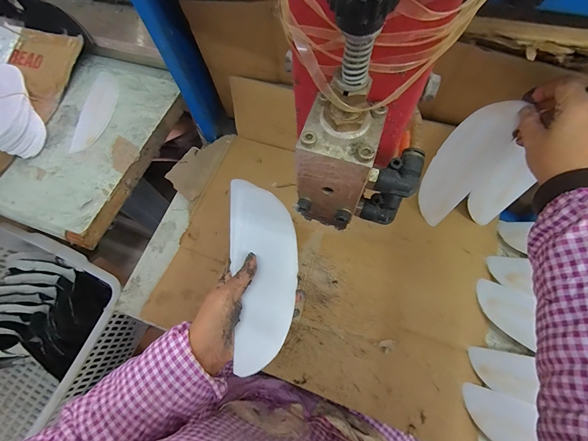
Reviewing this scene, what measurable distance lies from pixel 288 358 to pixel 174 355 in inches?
7.26

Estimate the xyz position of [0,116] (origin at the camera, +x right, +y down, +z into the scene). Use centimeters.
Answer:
(-55.8, -19.8, 53.6)

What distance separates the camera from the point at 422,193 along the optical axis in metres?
0.481

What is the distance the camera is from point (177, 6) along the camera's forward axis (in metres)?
0.392

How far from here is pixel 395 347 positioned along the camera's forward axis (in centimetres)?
42.6

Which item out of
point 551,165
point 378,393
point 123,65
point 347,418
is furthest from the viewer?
point 123,65

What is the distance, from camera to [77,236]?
0.486 meters

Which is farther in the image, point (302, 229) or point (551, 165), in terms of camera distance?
point (302, 229)

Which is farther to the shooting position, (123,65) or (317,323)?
(123,65)

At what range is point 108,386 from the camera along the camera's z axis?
0.311 m

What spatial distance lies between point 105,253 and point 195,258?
996 millimetres

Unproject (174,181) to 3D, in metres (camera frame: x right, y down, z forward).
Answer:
(-0.236, -0.078, 0.559)

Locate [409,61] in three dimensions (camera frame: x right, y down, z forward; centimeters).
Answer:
(4.1, -5.7, 10.0)

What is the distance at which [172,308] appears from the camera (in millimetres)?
465

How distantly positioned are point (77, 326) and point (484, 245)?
33.22 inches

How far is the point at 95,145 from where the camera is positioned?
56.2 centimetres

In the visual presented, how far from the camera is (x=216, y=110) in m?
0.560

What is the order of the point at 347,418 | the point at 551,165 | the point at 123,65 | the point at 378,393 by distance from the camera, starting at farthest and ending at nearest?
1. the point at 123,65
2. the point at 347,418
3. the point at 378,393
4. the point at 551,165

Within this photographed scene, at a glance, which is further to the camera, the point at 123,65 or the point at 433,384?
the point at 123,65

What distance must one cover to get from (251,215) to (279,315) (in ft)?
0.420

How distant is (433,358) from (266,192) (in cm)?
35.1

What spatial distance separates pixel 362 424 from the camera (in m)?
0.452

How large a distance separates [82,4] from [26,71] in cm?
24.3
